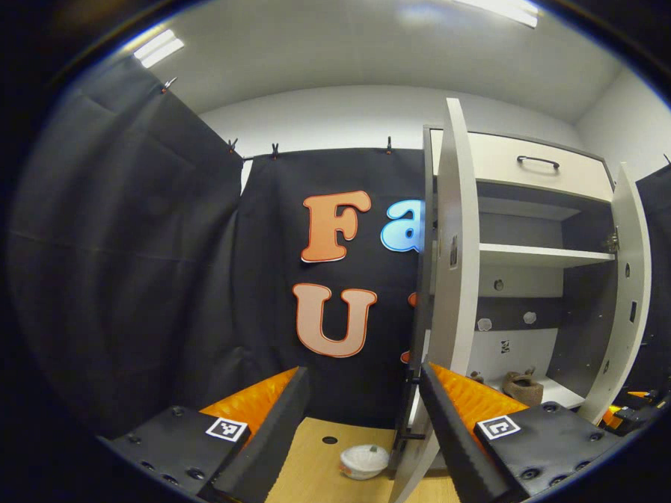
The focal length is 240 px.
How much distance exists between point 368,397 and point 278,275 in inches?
25.12

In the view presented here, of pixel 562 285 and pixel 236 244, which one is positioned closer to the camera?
pixel 562 285

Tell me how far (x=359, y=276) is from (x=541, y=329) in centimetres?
69.6

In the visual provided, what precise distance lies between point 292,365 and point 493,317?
29.80 inches

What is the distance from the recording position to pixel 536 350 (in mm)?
527

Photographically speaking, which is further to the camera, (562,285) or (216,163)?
(216,163)

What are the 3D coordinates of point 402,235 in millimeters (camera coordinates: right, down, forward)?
(231, -64, 810)

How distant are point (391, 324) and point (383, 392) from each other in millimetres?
307

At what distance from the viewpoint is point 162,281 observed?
0.646 m

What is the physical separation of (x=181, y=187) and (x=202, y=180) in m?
0.129

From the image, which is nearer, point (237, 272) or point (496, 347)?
point (496, 347)

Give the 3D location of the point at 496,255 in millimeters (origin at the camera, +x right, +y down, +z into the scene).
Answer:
(379, 9, 475)

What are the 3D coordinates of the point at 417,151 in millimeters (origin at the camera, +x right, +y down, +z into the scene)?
(339, -497, 907)

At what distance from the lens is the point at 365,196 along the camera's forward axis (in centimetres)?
88.9

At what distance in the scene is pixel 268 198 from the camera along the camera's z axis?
993 mm

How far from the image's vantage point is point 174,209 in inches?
28.35

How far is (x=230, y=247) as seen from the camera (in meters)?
0.952

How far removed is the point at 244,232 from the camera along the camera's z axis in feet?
3.172

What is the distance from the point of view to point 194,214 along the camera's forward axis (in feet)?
2.675

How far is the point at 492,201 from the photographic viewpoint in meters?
0.528

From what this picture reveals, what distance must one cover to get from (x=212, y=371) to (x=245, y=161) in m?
1.123
